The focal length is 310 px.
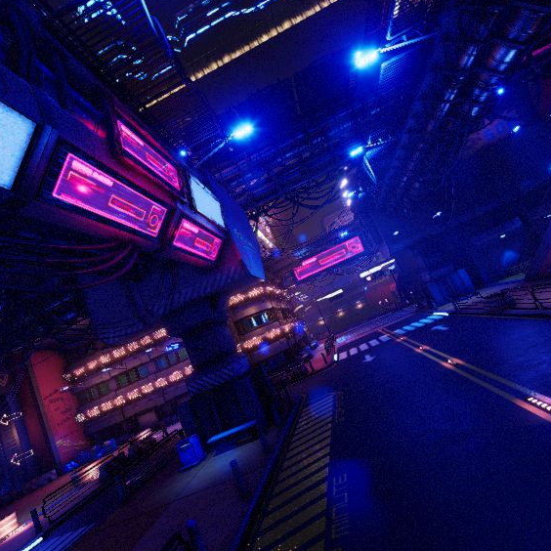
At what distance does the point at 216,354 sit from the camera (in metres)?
16.9

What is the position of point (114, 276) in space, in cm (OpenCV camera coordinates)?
(-417, 6, 832)

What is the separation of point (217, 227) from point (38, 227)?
7968mm

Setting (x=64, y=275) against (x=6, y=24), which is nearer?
(x=64, y=275)

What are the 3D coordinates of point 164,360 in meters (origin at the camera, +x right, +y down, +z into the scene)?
(-11.85, 9.26, 33.79)

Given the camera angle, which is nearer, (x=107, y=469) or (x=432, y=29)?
(x=432, y=29)

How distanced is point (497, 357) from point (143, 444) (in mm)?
23560

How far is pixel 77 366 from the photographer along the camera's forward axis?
115ft

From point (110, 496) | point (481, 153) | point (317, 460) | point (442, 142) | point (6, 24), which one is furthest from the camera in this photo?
point (481, 153)

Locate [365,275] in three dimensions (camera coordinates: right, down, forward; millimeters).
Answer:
(11495, 127, 39124)

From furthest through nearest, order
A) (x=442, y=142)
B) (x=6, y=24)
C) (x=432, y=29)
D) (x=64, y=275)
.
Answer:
(x=442, y=142) → (x=432, y=29) → (x=6, y=24) → (x=64, y=275)

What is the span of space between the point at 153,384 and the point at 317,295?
4984 centimetres

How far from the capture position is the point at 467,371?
38.1ft

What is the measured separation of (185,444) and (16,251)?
34.7ft

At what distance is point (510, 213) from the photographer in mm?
32041

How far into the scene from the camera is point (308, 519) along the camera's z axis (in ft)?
23.0

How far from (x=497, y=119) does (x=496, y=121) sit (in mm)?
248

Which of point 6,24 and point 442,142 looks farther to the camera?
point 442,142

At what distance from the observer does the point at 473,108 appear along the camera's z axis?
1593 cm

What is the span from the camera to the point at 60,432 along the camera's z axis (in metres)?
31.6

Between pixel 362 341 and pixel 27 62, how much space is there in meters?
32.0

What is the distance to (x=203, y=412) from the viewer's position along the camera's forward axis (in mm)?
15904

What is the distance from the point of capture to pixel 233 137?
2434 centimetres
